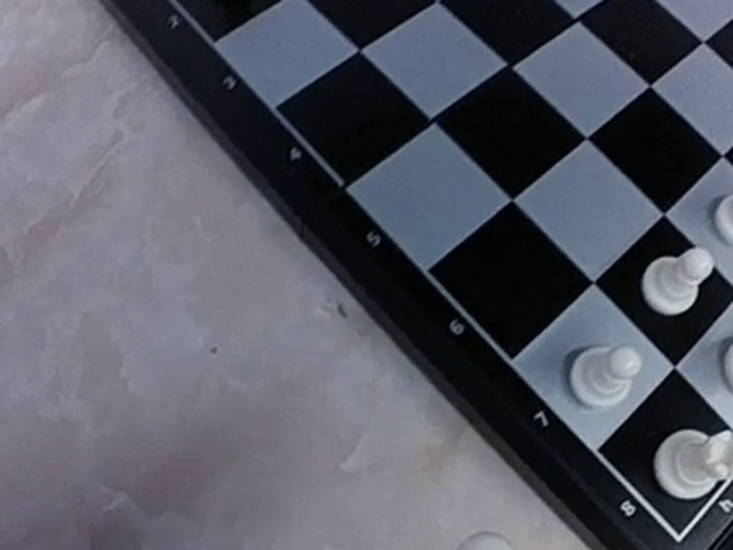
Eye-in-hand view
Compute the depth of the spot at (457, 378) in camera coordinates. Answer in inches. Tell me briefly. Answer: Seen from the camera, the spot at (457, 378) lies at a depth of 7.1in.
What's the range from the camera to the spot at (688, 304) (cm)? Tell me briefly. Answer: From the viewpoint of this photo, the spot at (688, 304) is 18.4cm away.
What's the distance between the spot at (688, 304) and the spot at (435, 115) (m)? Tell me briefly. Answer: From the spot at (688, 304) to the spot at (435, 115) it is 0.088m.
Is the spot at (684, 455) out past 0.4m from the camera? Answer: No
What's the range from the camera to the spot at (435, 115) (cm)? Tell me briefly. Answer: The camera sees the spot at (435, 115) at a depth of 20.5cm.
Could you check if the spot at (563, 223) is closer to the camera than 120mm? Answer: No
